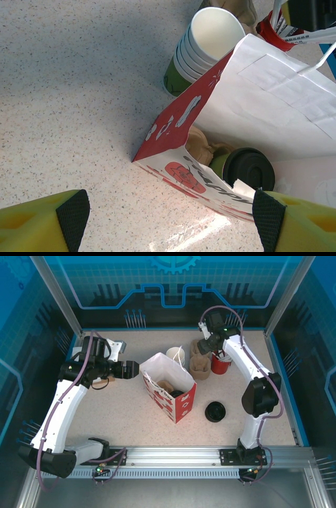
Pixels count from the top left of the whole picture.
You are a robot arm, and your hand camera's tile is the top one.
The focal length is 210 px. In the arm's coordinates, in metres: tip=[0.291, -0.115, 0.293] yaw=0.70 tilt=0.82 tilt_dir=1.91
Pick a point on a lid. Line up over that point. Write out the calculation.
Lid: at (247, 168)
Spot straight below the gripper: (112, 188)
Error right in the image ≈ 0.178 m
Error up in the image ≈ 0.031 m
Image right, in the arm's axes = (cos(yaw), sin(yaw)) = (cos(0.70), sin(0.70)) = (0.765, 0.644)
Image up, in the arm's axes = (-sin(yaw), cos(yaw)) = (-0.644, 0.765)
Move = error right * image right + error up * image up = 0.178 * (0.765, 0.644) + 0.031 * (-0.644, 0.765) = (0.116, 0.138) m
New position = tip + move = (0.291, -0.115) + (0.116, 0.138) = (0.407, 0.023) m
Length of the move = sqrt(0.116^2 + 0.138^2) = 0.180 m
Lined up to begin with (within 0.02 m)? 0.180 >= 0.02, so no
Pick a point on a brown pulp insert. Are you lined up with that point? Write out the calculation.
Brown pulp insert: at (202, 147)
Spot straight below the gripper: (112, 188)
Error right in the image ≈ 0.148 m
Error up in the image ≈ 0.073 m
Image right, in the arm's axes = (cos(yaw), sin(yaw)) = (cos(0.70), sin(0.70)) = (0.765, 0.644)
Image up, in the arm's axes = (-sin(yaw), cos(yaw)) = (-0.644, 0.765)
Move = error right * image right + error up * image up = 0.148 * (0.765, 0.644) + 0.073 * (-0.644, 0.765) = (0.066, 0.151) m
New position = tip + move = (0.291, -0.115) + (0.066, 0.151) = (0.357, 0.036) m
Length of the move = sqrt(0.066^2 + 0.151^2) = 0.165 m
Lined up (within 0.02 m)? 0.165 >= 0.02, so no
